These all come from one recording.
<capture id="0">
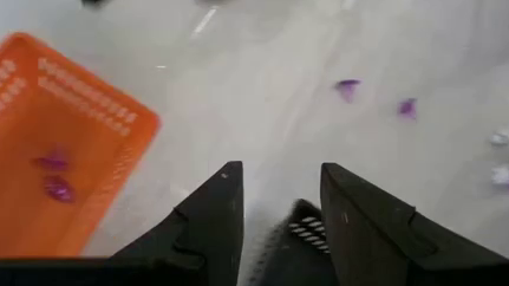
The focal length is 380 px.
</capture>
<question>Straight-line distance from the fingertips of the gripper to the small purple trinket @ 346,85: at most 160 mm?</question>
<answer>no</answer>
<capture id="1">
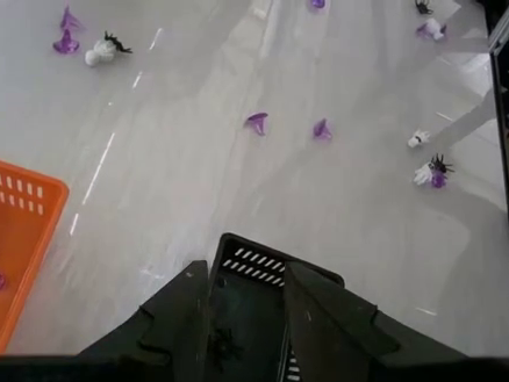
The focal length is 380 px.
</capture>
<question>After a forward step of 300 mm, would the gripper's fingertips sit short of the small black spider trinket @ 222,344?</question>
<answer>no</answer>
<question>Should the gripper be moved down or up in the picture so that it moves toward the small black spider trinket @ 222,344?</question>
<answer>down</answer>
